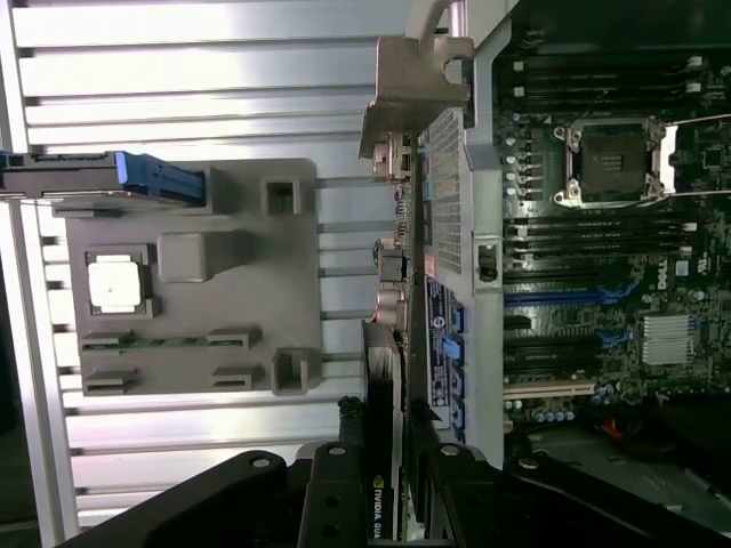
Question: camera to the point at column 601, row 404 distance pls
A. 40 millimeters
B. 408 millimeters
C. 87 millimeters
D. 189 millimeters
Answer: B.

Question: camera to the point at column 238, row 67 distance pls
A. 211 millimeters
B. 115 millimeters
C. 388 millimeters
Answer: C.

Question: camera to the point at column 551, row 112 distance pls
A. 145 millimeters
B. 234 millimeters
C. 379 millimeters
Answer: C.

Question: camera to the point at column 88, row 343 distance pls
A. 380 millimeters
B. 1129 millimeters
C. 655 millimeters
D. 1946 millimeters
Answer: A.

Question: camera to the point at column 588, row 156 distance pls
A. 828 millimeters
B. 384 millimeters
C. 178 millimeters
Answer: B.

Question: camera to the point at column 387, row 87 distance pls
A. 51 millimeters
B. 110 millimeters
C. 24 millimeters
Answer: B.

